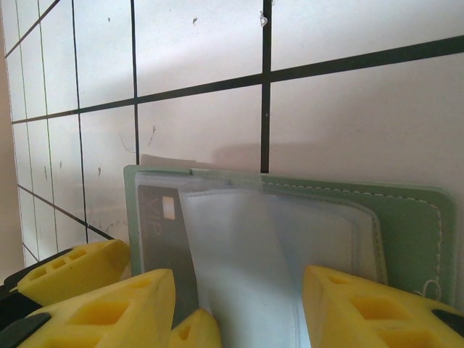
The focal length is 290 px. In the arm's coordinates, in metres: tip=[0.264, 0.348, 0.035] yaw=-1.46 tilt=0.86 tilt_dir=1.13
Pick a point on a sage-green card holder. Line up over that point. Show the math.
Sage-green card holder: pixel (406, 210)
Where the gripper would land: (263, 271)
Error right in the picture ≈ 0.042 m
Error up in the picture ≈ 0.026 m
Picture right, in the arm's axes = (cos(yaw), sin(yaw)) = (cos(-1.46), sin(-1.46)) = (0.111, -0.994)
Picture up, in the arm's axes = (-sin(yaw), cos(yaw)) = (0.994, 0.111)
Move = error right × picture right + error up × picture up = 0.042 × (0.111, -0.994) + 0.026 × (0.994, 0.111) = (0.031, -0.039) m
New position = tip + move = (0.264, 0.348) + (0.031, -0.039) = (0.295, 0.309) m
Distance to move = √(0.031² + (-0.039)²) = 0.050 m
Lined up to begin with (within 0.02 m)? 0.050 ≥ 0.02, so no
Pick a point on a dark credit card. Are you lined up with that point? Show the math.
Dark credit card: pixel (156, 232)
Where the gripper would land: (263, 271)
Error right in the picture ≈ -0.069 m
Error up in the picture ≈ 0.004 m
Picture right, in the arm's axes = (cos(yaw), sin(yaw)) = (cos(-1.46), sin(-1.46)) = (0.111, -0.994)
Picture up, in the arm's axes = (-sin(yaw), cos(yaw)) = (0.994, 0.111)
Move = error right × picture right + error up × picture up = -0.069 × (0.111, -0.994) + 0.004 × (0.994, 0.111) = (-0.004, 0.069) m
New position = tip + move = (0.264, 0.348) + (-0.004, 0.069) = (0.260, 0.417) m
Distance to move = √((-0.004)² + 0.069²) = 0.069 m
Lined up (within 0.02 m)? 0.069 ≥ 0.02, so no
